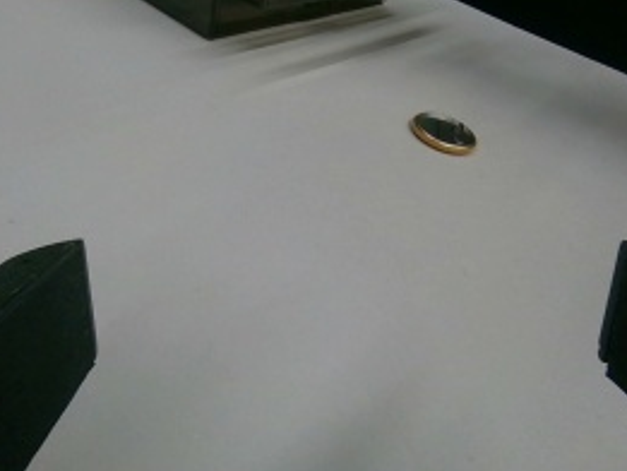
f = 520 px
Input: Please tell me the depth of the disc as seen from the camera. Not visible? Then just say missing.
Output: 33.3 cm
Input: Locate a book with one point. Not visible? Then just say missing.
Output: missing
Input: Work out how far the point at (460, 210) is from the camera's viewpoint.
Output: 28.3 cm
